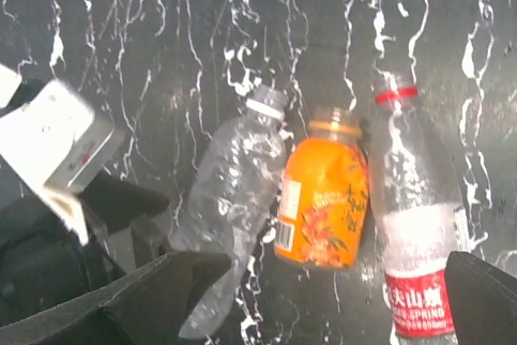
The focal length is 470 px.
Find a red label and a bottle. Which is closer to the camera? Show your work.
Red label: at (417, 294), depth: about 31.9 cm
Bottle: at (241, 165), depth: about 36.0 cm
Comparison: 31.9 < 36.0
Closer: red label
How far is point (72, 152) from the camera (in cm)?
21.7
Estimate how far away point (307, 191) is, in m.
0.33
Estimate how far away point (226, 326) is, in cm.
42.4
